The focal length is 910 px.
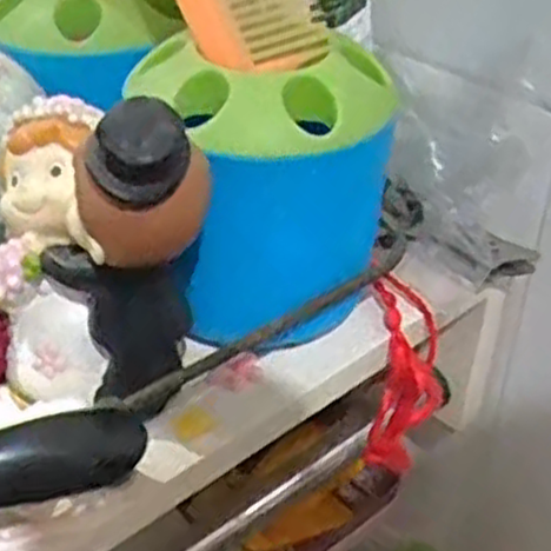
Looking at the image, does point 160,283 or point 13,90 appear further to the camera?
point 13,90

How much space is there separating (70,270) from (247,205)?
0.202ft

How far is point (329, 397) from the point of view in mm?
341

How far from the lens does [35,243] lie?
0.296m

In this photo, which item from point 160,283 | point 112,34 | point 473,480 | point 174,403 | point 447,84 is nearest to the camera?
point 160,283

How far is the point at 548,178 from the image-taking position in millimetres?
375

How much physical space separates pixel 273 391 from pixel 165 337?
5.3cm

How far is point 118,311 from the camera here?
0.291 m

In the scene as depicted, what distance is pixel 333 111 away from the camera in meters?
0.298

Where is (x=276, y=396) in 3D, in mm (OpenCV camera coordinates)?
(0, 44, 328)

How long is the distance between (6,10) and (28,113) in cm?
8.6

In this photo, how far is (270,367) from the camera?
338 millimetres

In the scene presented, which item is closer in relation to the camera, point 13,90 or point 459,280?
point 13,90

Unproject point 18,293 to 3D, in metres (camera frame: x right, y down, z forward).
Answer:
(-0.085, 0.006, 0.296)

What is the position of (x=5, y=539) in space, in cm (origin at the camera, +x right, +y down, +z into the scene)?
(-8.4, 8.2, 27.4)

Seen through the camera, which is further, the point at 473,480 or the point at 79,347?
the point at 473,480

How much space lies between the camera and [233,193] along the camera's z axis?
296 mm

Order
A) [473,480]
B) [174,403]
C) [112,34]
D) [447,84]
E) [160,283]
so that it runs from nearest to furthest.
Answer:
[160,283] → [174,403] → [112,34] → [447,84] → [473,480]

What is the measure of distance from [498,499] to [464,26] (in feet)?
0.878

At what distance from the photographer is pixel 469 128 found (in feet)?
1.285

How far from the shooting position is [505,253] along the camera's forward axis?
38.5 cm

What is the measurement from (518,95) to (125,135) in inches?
7.38

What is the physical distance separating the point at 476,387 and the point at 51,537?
0.239 m
